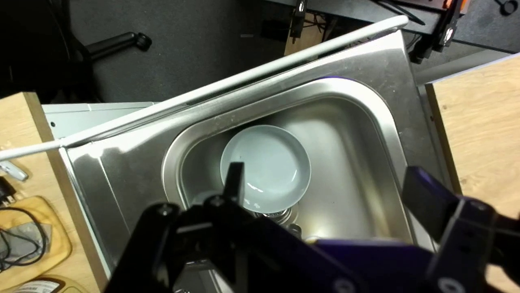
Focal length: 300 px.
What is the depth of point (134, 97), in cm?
137.0
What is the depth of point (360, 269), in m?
0.09
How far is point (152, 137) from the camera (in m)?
0.48
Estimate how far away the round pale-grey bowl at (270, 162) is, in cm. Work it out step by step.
Physical size ~ 18.3 cm
Edges: (237, 133), (296, 203)
Size in the image = sqrt((296 - 237)**2 + (203 - 133)**2) = 92 px
Distance = focal length * physical size / size in the image = 300 * 18.3 / 92 = 59.7 cm
